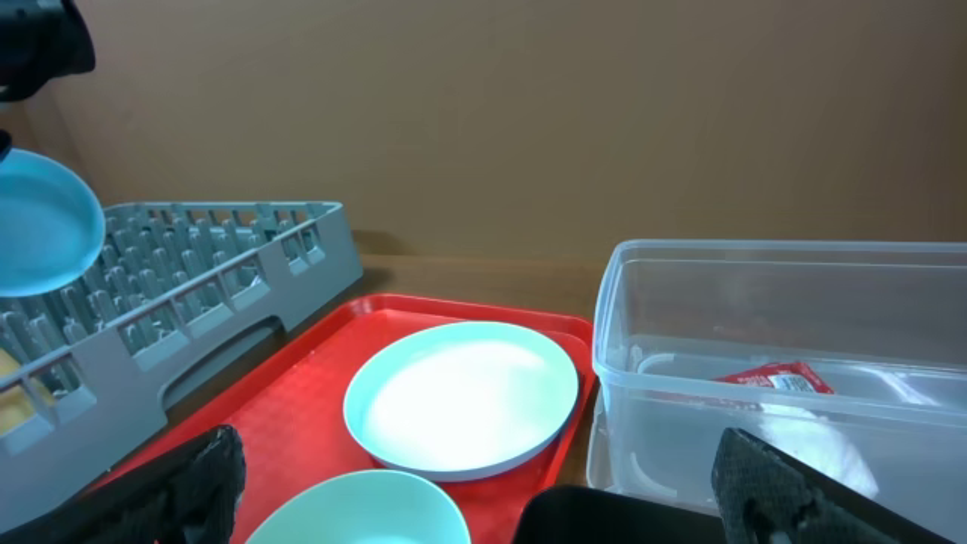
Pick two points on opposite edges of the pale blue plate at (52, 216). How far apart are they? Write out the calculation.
True size ≈ 9.7 cm
Edge pixels: (52, 160), (52, 289)
Apparent size = 289 - 160 = 129 px
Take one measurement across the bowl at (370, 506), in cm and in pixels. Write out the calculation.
True size ≈ 9.6 cm
Edge pixels: (281, 506), (457, 506)
Apparent size = 457 - 281 = 176 px
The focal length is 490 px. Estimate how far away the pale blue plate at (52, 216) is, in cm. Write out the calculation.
Distance from the camera = focal length · true size / apparent size = 490 · 9.7 / 129 = 36.8 cm
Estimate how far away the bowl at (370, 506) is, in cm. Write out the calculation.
Distance from the camera = focal length · true size / apparent size = 490 · 9.6 / 176 = 26.7 cm
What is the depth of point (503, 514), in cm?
29.8
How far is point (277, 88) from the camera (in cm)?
66.9
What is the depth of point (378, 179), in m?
0.675
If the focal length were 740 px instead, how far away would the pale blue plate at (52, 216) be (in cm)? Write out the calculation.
Distance from the camera = focal length · true size / apparent size = 740 · 9.7 / 129 = 55.6 cm
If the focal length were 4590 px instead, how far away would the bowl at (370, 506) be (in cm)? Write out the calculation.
Distance from the camera = focal length · true size / apparent size = 4590 · 9.6 / 176 = 250.4 cm
